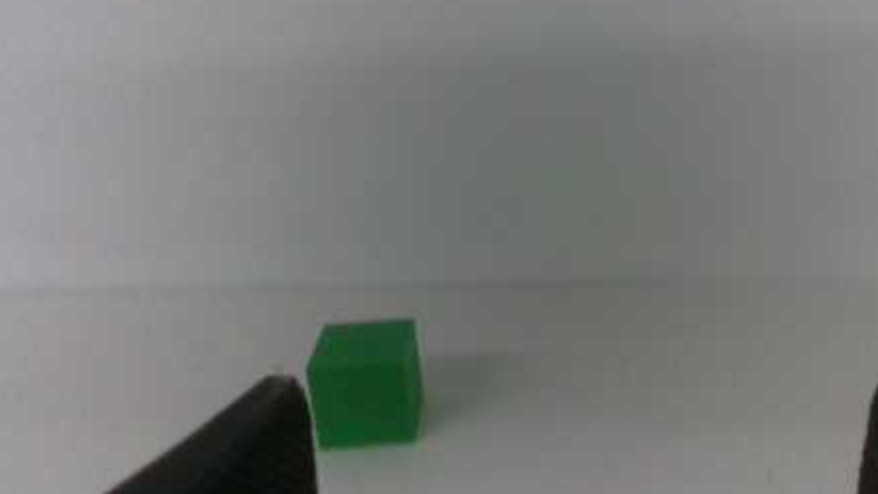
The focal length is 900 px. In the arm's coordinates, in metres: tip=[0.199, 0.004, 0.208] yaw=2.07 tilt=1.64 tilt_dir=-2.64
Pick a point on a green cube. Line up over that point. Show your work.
Green cube: at (365, 383)
Where the gripper would land: below the picture
Offset right in the picture ~ -0.109 m
Offset up in the picture ~ 0.322 m
Picture right, in the arm's axes = (cos(yaw), sin(yaw)) = (cos(2.07), sin(2.07)) = (-0.479, 0.878)
Picture up, in the arm's axes = (-sin(yaw), cos(yaw)) = (-0.878, -0.479)
Move = offset right * picture right + offset up * picture up = -0.109 * (-0.479, 0.878) + 0.322 * (-0.878, -0.479) = (-0.231, -0.250) m
Goal = tip + move = (0.199, 0.004) + (-0.231, -0.250) = (-0.032, -0.246) m
Length of the move = sqrt((-0.231)**2 + (-0.250)**2) = 0.340 m
Lined up already (within 0.02 m)? 0.340 >= 0.02, so no
